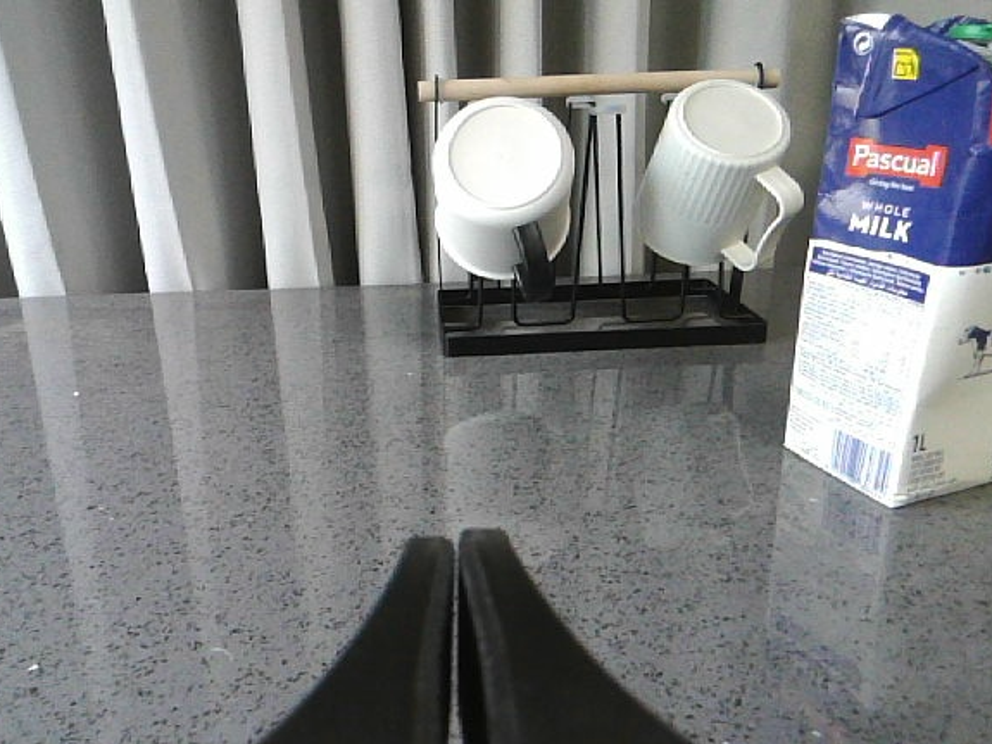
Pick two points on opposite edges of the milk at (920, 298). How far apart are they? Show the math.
True size ≈ 19.3 cm
Endpoints: (895, 507), (952, 35)
Size in pixels = √((952 - 895)² + (507 - 35)²) = 475 px
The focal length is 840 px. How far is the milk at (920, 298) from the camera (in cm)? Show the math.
Distance from the camera = focal length · true size / size in pixels = 840 · 19.3 / 475 = 34.1 cm
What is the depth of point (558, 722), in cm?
7.0
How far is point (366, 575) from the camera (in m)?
0.340
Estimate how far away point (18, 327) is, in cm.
67.8
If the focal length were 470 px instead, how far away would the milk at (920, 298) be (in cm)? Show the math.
Distance from the camera = focal length · true size / size in pixels = 470 · 19.3 / 475 = 19.1 cm
